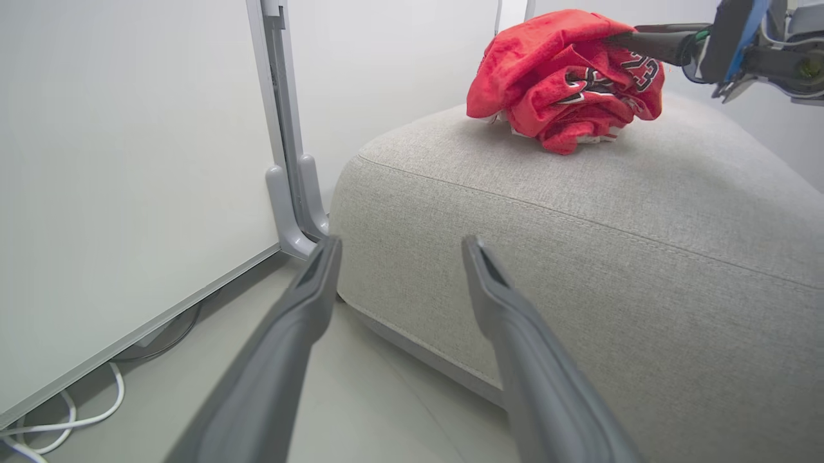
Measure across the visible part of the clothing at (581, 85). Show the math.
Real size ≈ 19.2 cm
Opposite edges: (484, 52), (661, 112)
Size in pixels = √((661 - 484)² + (112 - 52)²) = 187 px
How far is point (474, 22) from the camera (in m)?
1.125
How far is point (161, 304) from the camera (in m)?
0.482
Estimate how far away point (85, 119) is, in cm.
34.5
